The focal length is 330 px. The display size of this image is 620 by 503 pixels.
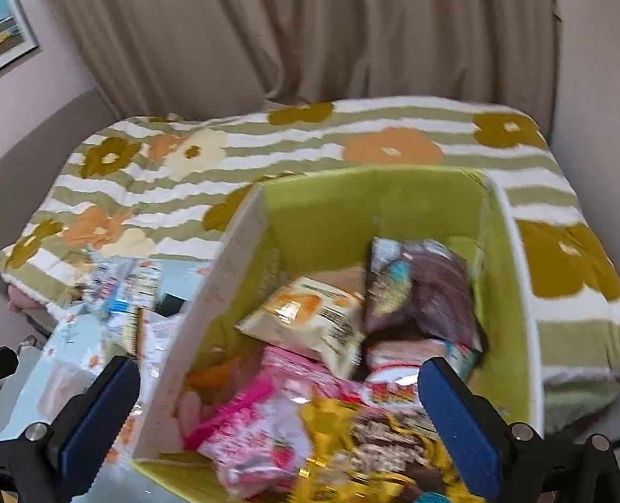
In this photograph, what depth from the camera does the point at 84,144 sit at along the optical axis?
3.751ft

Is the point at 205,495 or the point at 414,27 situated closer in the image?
the point at 205,495

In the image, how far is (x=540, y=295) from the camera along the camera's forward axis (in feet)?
1.320

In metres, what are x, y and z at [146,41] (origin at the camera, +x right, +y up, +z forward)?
(-0.677, 0.934, 1.100)

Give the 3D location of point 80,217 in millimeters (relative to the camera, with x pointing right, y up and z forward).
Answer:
(-730, 121, 876)

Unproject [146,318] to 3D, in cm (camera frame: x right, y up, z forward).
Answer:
(-16.1, -6.6, 29.4)

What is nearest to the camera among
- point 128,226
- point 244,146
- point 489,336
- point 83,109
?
point 489,336

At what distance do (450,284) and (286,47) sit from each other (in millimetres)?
1117

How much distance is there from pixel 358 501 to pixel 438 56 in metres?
1.227

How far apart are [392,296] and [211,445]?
6.81 inches

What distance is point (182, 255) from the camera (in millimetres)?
697

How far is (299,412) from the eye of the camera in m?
0.198

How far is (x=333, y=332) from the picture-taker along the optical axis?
25.2 cm

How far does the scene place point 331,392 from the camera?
0.217m

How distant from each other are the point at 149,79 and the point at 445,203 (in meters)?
1.492

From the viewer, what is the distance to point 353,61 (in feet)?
3.584

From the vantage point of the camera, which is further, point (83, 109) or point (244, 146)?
point (83, 109)

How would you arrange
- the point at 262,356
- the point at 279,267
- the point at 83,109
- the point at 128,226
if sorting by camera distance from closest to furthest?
the point at 262,356 < the point at 279,267 < the point at 128,226 < the point at 83,109

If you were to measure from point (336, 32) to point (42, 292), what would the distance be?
126.3cm

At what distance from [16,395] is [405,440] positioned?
0.546 metres

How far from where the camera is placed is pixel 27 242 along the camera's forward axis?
2.672 feet

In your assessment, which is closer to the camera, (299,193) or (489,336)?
(489,336)

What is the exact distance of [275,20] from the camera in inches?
37.32
